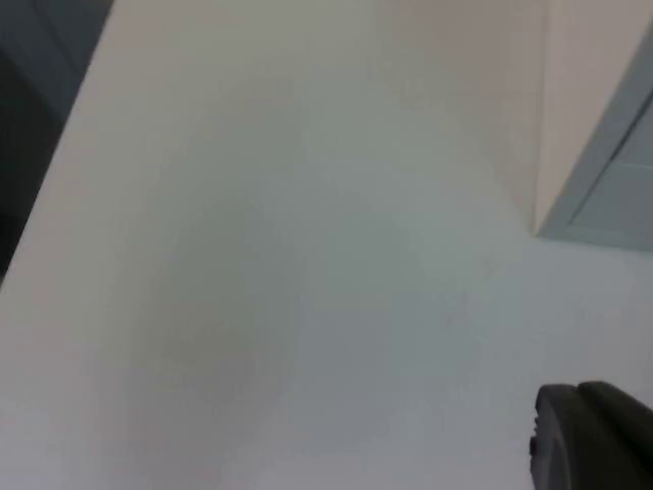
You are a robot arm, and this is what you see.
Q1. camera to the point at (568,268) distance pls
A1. 42 centimeters

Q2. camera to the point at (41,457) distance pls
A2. 38 centimeters

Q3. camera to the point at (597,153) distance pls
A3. 32 centimeters

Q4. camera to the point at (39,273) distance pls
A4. 44 centimeters

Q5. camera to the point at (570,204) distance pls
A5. 38 centimeters

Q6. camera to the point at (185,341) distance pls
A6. 41 centimeters

